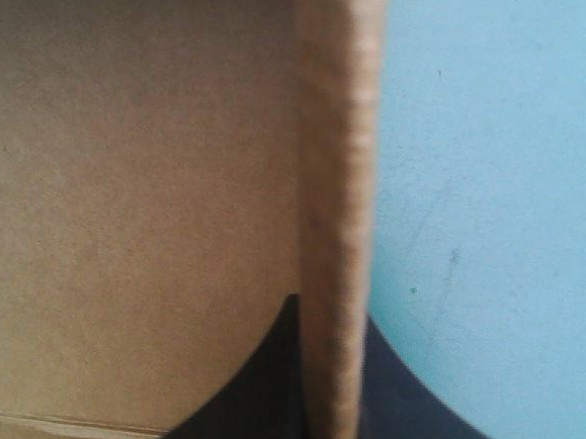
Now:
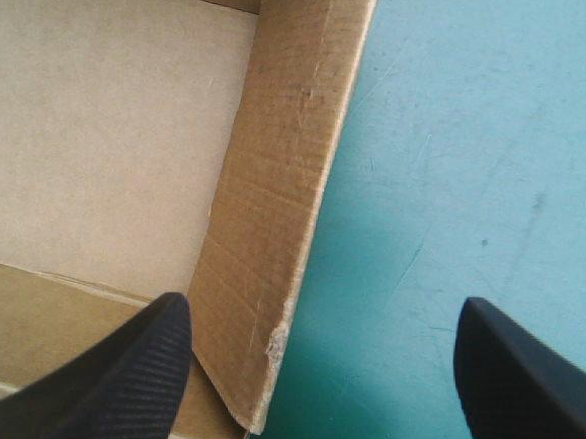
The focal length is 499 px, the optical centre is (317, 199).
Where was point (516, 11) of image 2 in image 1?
[422, 121]
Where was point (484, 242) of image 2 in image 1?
[413, 290]
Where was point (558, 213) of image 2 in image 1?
[470, 264]
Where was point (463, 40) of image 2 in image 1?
[385, 143]
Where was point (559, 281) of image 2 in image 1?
[478, 318]
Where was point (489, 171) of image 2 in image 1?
[413, 234]
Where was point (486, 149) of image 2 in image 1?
[409, 218]
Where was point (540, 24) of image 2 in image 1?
[440, 129]
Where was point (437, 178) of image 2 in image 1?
[375, 241]
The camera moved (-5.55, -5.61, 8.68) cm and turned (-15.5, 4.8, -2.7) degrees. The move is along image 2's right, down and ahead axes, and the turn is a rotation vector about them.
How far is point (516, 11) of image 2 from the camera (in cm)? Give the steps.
In image 1: (422, 121)
Lens distortion: small
With the camera's turn undone = (422, 121) rotated by (15.5, -4.8, 2.7) degrees = (393, -20)
Shift in x = 393 - 516 = -123 px
Pixels from centre = 393 - 317 = 76 px
Depth = (focal length * move right - pixels from centre * move ahead) / shift = (499 * (-5.55) - 76 * 8.68) / (-123) = (-2769.45 - 659.68) / (-123) = -3429.13 / (-123) = 27.9 cm
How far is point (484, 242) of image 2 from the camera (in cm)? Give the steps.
In image 1: (413, 290)
Lens distortion: small
With the camera's turn undone = (413, 290) rotated by (15.5, -4.8, 2.7) degrees = (368, 157)
Shift in x = 368 - 484 = -116 px
Pixels from centre = 368 - 317 = 51 px
Depth = (focal length * move right - pixels from centre * move ahead) / shift = (499 * (-5.55) - 51 * 8.68) / (-116) = (-2769.45 - 442.68) / (-116) = -3212.13 / (-116) = 27.7 cm
